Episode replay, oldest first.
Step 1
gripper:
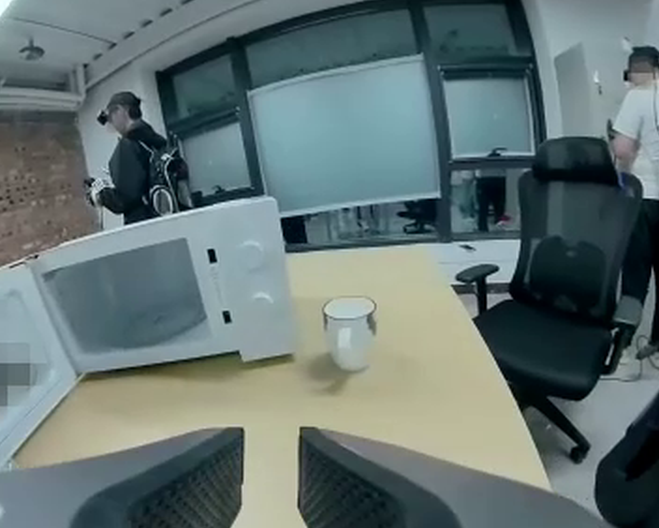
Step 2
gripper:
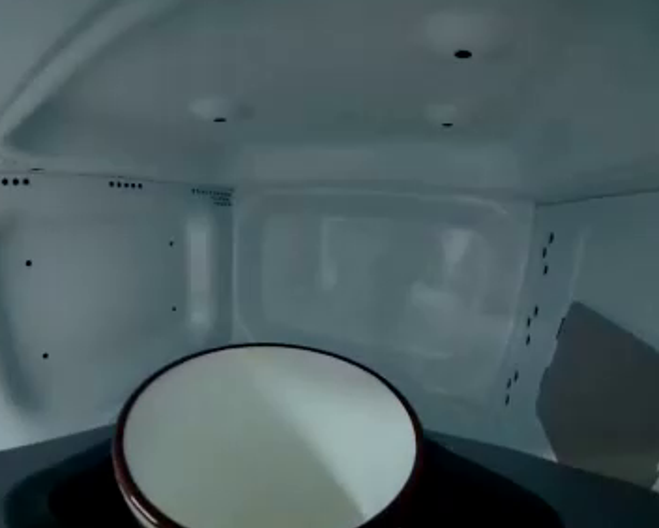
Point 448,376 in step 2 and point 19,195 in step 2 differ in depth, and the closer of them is point 19,195 in step 2.
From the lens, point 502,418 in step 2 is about 18 centimetres away.
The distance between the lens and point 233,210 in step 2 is 29 centimetres.
